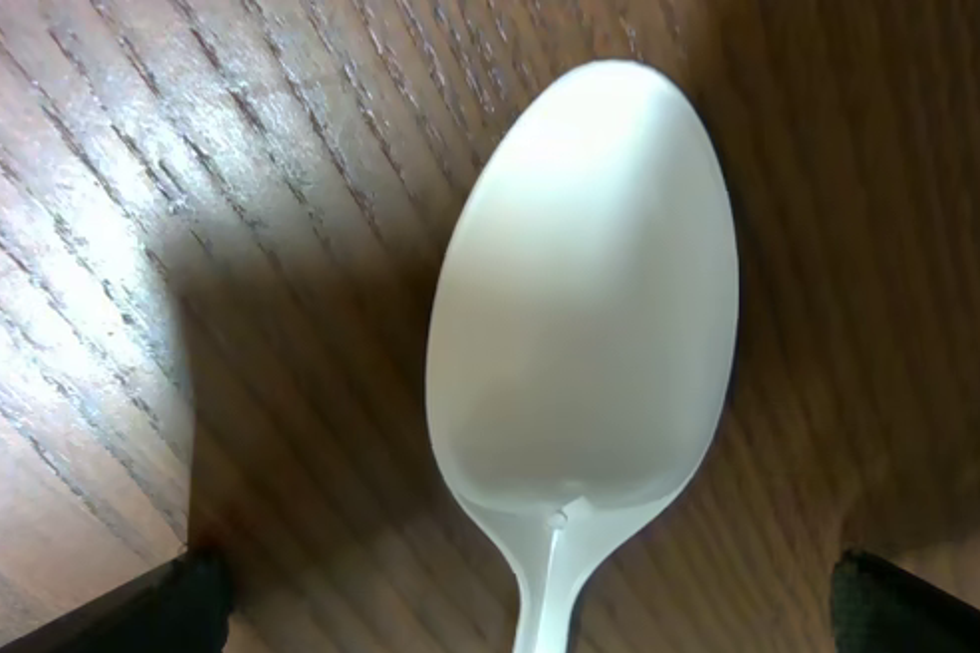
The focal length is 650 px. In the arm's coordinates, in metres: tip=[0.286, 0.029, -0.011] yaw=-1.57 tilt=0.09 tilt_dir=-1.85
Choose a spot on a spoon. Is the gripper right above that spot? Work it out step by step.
Spoon: pixel (584, 311)
Spot straight below the gripper: (513, 583)
Error right in the image ≈ 0.008 m
Error up in the image ≈ 0.043 m
Image right, in the arm's axes = (cos(yaw), sin(yaw)) = (cos(-1.57), sin(-1.57)) = (0.001, -1.000)
Image up, in the arm's axes = (-sin(yaw), cos(yaw)) = (1.000, 0.001)
Move = error right · image right + error up · image up = 0.008 · (0.001, -1.000) + 0.043 · (1.000, 0.001) = (0.043, -0.008) m
New position = tip + move = (0.286, 0.029) + (0.043, -0.008) = (0.329, 0.021) m
Distance to move = √(0.043² + (-0.008)²) = 0.044 m
Lined up (within 0.02 m)? 0.044 ≥ 0.02, so no
